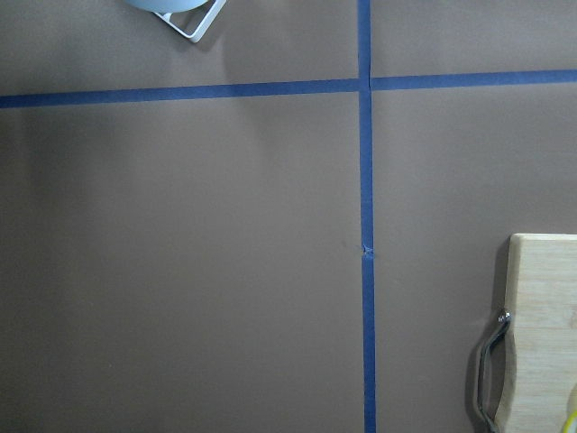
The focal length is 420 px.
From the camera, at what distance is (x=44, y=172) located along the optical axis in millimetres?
353

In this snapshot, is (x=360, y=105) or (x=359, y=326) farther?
(x=359, y=326)

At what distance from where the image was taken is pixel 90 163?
1.149ft

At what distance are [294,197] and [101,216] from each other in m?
0.16

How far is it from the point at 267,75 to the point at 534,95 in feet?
0.69

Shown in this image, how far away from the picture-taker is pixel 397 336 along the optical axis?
35.7cm

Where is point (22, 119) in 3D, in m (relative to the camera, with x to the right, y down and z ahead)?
(-0.222, -0.083, 0.348)

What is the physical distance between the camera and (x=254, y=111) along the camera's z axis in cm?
34.0

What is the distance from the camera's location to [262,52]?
33.4 cm

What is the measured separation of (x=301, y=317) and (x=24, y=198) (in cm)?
25.7

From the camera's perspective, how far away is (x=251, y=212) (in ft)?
1.15

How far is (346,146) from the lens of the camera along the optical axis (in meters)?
0.34

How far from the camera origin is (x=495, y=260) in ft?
1.13

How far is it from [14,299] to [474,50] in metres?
0.44

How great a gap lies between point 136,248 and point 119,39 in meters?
0.17

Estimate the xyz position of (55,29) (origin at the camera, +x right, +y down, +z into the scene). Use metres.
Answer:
(-0.189, -0.154, 0.338)

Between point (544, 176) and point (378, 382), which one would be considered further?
point (378, 382)

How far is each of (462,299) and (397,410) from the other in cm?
11.3

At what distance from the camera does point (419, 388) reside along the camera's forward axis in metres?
0.36

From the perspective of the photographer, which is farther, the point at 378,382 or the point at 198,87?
the point at 378,382

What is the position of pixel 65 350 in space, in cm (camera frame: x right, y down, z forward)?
(-19.8, 11.7, 37.1)
